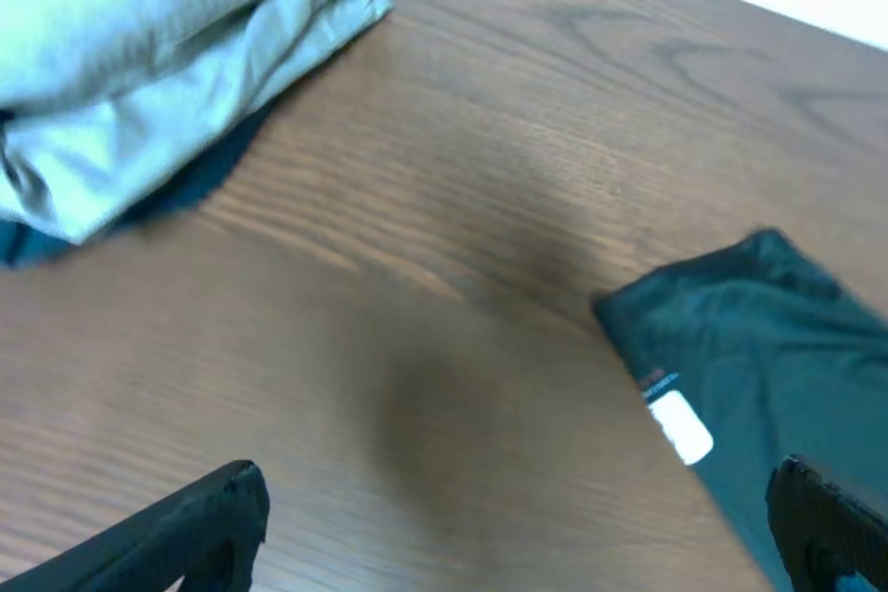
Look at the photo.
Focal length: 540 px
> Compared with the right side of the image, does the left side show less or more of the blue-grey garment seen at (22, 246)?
more
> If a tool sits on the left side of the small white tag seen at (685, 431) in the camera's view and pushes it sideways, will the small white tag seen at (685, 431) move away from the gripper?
yes
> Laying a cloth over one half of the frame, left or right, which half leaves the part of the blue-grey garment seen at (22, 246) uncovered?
right
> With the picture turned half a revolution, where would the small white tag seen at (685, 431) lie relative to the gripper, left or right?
left
